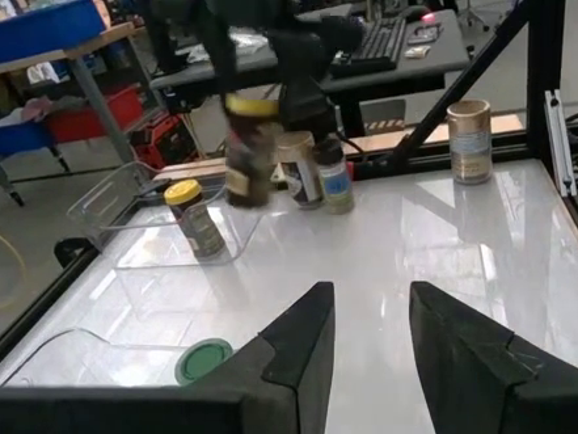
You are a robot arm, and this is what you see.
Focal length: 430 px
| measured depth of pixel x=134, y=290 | 24.8 inches |
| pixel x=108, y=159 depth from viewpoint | 159.6 inches |
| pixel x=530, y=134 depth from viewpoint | 24.0 inches |
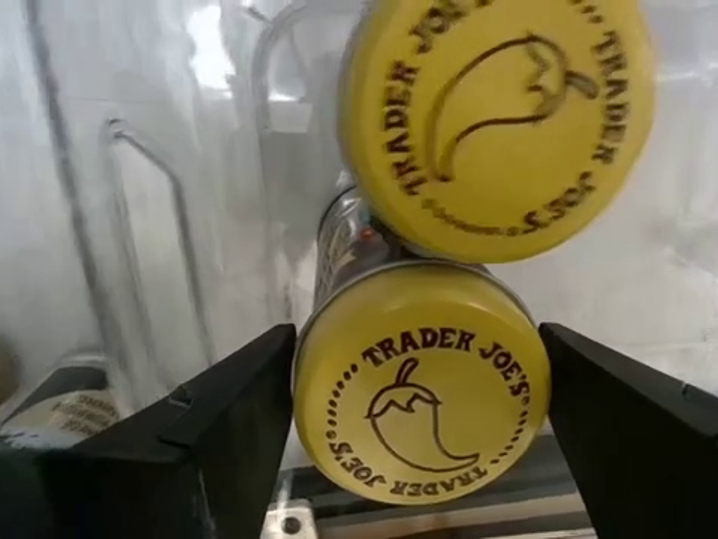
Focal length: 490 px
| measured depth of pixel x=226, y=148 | 7.3 inches |
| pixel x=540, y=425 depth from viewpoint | 3.6 inches |
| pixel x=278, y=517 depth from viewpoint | 8.7 inches |
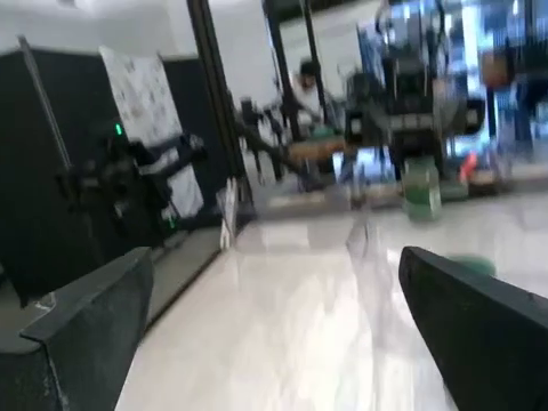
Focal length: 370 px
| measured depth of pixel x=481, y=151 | 28.2 inches |
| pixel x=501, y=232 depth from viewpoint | 21.6 inches |
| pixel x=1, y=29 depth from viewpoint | 103.5 inches |
